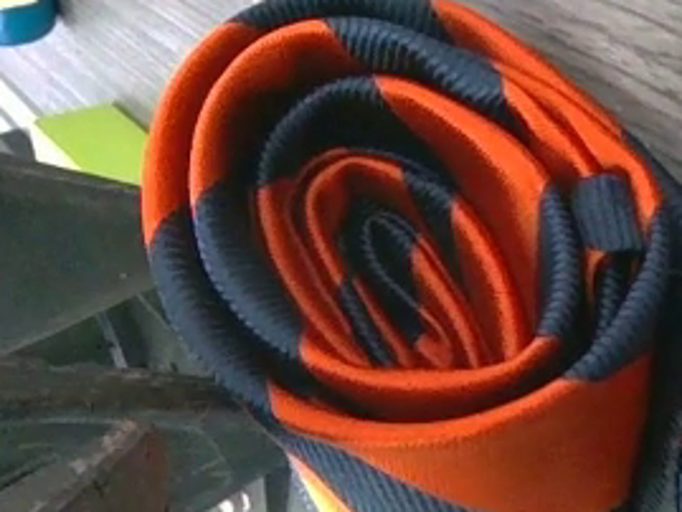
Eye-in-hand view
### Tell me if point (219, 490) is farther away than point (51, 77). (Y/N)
N.

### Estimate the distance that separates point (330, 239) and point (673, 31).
50 millimetres.

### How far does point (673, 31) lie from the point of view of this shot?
134 millimetres.

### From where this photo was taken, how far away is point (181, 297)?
132 millimetres.

